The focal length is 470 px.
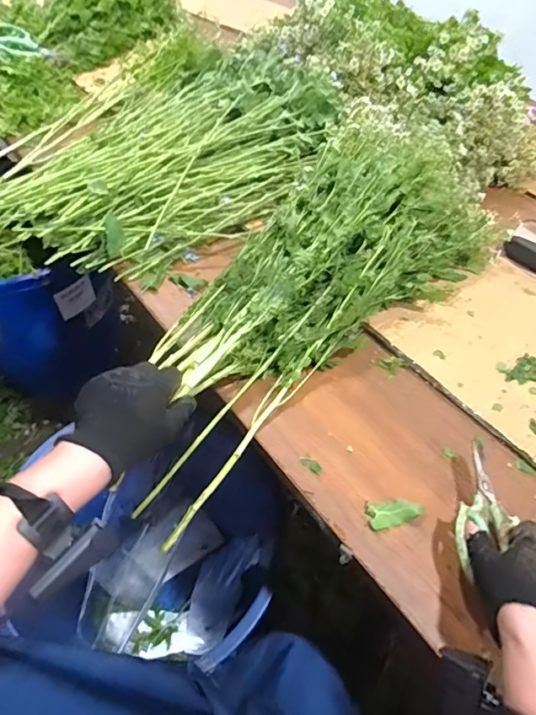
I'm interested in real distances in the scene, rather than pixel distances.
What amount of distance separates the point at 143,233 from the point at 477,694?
2.303 feet

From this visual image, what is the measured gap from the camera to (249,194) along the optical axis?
32.36 inches

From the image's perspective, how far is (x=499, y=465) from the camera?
22.10 inches

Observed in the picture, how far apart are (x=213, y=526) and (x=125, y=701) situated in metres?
0.581

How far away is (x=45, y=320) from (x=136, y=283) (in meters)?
0.624

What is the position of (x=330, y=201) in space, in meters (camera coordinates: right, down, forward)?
(0.093, -0.231, 0.694)

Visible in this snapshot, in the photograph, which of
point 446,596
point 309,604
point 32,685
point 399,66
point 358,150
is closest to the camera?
point 446,596

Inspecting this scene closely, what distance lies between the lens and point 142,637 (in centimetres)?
106.4

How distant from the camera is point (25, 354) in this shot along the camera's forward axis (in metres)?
1.314

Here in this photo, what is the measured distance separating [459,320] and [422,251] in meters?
0.127

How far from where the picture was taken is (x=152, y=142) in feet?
2.788

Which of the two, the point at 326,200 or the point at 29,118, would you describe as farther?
the point at 29,118

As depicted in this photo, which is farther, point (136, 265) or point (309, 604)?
point (309, 604)

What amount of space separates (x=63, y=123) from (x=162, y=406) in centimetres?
85.4

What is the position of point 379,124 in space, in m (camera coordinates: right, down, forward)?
(0.194, -0.404, 0.813)

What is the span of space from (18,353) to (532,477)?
1.270 meters

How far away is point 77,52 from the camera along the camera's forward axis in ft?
3.855

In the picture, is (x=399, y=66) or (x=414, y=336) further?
(x=399, y=66)

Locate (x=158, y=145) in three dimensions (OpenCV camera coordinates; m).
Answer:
(-0.199, -0.383, 0.847)

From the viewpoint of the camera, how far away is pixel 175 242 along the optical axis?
0.771m

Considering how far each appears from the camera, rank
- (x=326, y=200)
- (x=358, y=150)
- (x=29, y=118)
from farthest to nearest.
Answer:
(x=29, y=118), (x=358, y=150), (x=326, y=200)

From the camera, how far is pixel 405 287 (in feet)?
2.244

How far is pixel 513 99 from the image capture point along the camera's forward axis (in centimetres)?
85.5
